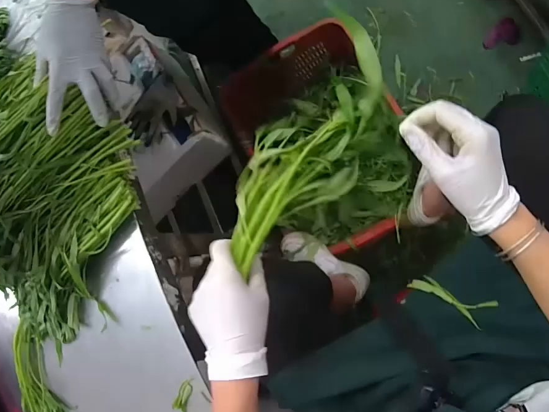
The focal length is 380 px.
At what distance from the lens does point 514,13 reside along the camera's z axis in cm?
100.4

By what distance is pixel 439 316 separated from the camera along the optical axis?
17.67 inches

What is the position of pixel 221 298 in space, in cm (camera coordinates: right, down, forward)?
(-5.1, 8.6, 35.0)

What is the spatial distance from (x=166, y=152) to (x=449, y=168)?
2.691ft

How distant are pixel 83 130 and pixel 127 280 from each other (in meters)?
0.22

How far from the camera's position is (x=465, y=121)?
277 millimetres

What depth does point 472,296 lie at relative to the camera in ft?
1.44

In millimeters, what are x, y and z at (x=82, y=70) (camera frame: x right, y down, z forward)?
(-243, -174, 412)

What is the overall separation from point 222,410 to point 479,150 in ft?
1.10

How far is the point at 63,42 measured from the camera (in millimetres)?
385

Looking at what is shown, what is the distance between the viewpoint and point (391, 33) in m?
1.19

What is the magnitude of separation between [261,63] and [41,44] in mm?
740

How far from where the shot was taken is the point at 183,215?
1.21 m

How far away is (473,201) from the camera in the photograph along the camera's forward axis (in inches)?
11.44

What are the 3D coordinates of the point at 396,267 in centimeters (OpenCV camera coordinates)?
(37.8, 18.8, 112.6)

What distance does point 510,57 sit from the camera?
1028 millimetres
